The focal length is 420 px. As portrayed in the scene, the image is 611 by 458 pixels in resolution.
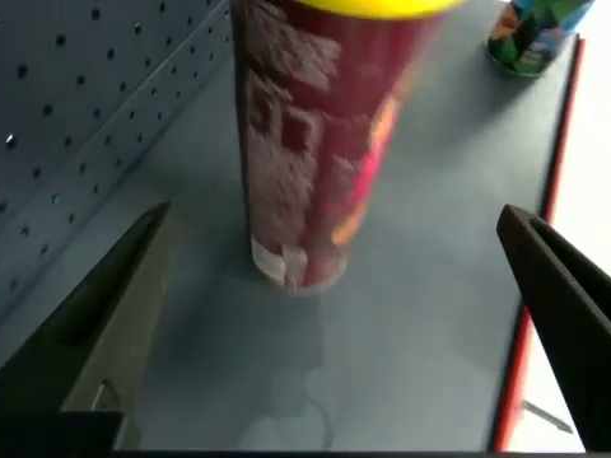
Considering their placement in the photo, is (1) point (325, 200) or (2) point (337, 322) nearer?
(1) point (325, 200)

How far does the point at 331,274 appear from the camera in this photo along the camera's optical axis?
0.26 metres

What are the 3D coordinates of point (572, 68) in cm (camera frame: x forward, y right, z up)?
(41.3, 26.6, 16.0)

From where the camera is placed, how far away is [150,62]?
0.28 meters

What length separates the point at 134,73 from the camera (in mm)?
271

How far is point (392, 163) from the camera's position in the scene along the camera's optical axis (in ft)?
1.09

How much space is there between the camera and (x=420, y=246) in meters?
0.30

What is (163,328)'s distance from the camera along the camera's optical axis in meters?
0.26

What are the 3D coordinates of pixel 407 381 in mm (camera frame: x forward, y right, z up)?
(250, 62, -92)

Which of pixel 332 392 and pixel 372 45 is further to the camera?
pixel 332 392

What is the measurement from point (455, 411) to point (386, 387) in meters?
0.04

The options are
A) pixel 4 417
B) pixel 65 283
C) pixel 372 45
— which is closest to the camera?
pixel 4 417

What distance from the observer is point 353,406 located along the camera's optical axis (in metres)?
0.24

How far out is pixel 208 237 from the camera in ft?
0.94

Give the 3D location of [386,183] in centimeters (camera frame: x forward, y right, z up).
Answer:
(32.2, 6.2, 3.4)

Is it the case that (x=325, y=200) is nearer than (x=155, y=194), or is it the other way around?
(x=325, y=200)

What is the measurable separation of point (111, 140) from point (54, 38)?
7.6 cm

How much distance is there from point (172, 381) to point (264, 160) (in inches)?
5.87

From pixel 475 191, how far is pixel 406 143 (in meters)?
0.07

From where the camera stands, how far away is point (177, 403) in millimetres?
235

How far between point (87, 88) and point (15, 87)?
0.04 m

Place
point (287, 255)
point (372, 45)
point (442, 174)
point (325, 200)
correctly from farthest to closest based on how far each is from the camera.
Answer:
1. point (442, 174)
2. point (287, 255)
3. point (325, 200)
4. point (372, 45)

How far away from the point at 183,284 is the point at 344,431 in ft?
0.44
